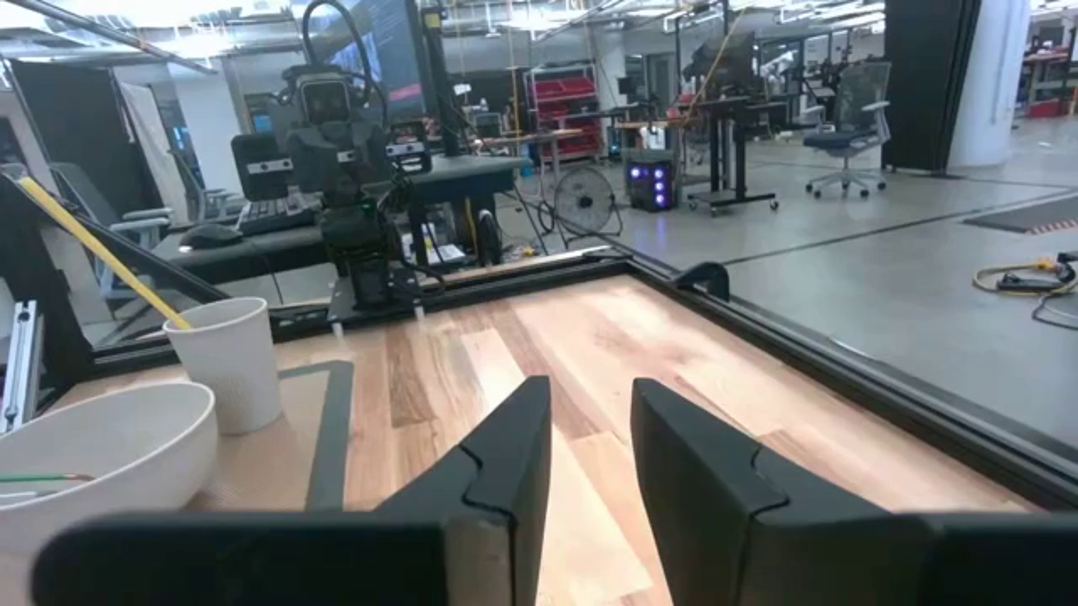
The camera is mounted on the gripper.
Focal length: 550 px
### How far away from the viewer does the cup sit? Use centimetres.
46.6 cm

### How long is the cup, measured along its longest visible side? Use centimetres.
12.5 cm

